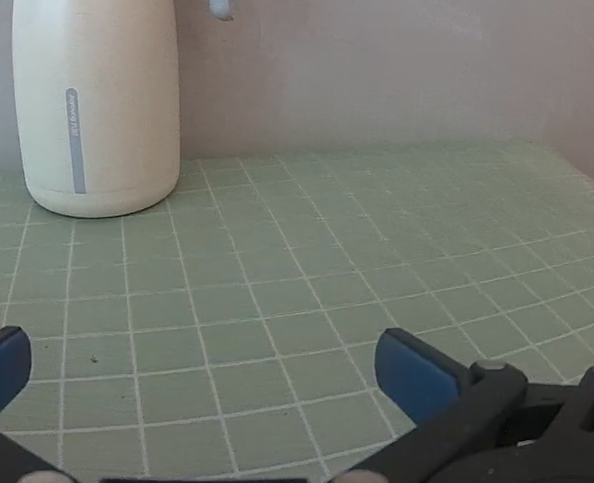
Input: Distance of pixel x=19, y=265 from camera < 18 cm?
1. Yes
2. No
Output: 2
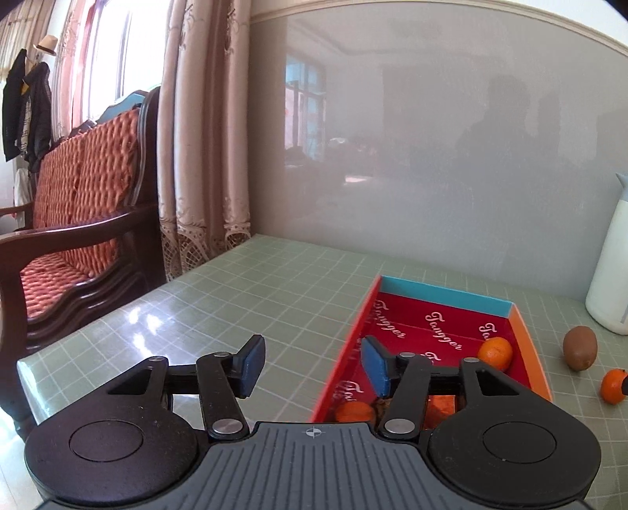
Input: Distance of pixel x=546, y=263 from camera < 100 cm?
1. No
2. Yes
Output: 2
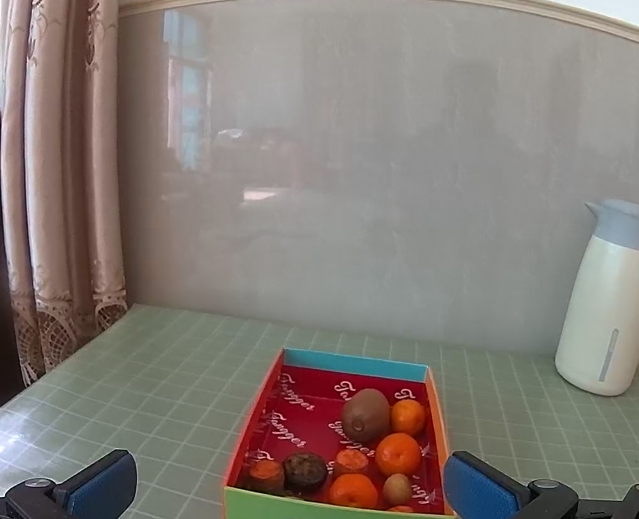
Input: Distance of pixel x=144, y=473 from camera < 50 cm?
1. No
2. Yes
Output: 2
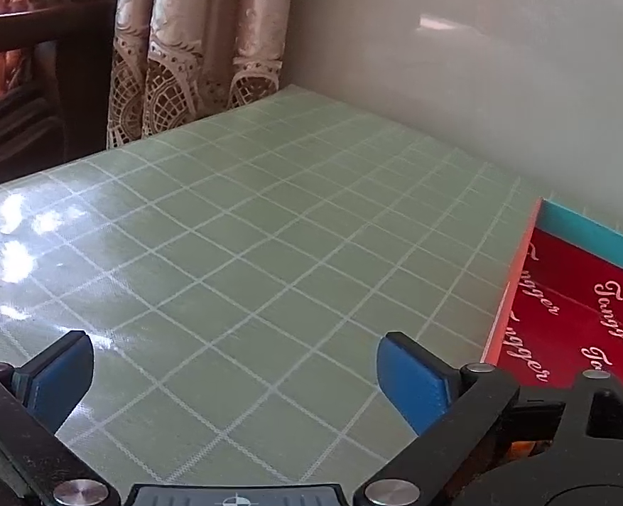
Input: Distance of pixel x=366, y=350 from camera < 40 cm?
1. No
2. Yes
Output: 2
